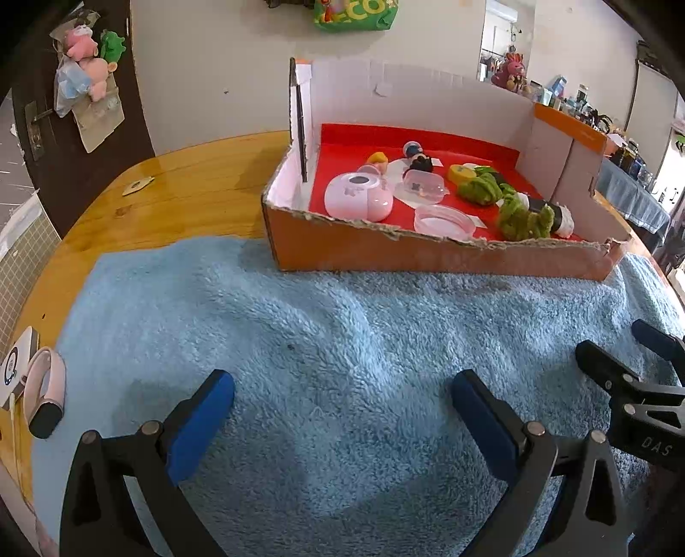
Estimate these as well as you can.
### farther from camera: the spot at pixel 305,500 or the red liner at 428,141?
The red liner at 428,141, by depth.

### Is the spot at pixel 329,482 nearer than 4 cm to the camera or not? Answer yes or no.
No

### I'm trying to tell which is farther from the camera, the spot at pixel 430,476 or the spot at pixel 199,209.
It would be the spot at pixel 199,209.

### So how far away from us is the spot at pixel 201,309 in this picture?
I'd say 13.5 cm.

